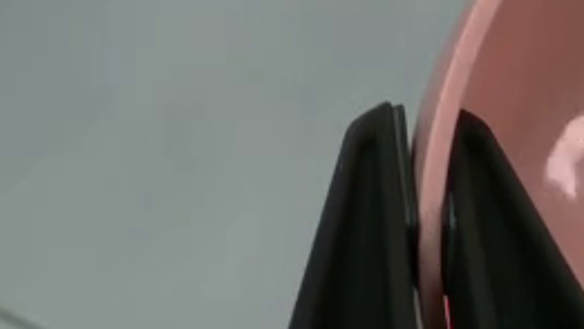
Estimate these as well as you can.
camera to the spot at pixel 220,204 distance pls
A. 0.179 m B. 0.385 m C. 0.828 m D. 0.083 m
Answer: B
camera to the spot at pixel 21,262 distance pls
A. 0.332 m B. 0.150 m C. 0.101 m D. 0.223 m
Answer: A
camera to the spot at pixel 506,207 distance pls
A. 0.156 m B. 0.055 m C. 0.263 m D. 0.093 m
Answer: D
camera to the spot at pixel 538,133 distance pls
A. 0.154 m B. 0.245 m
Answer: A
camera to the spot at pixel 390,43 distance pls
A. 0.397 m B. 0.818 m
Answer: A
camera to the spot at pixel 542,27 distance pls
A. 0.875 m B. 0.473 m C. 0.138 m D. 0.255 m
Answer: C
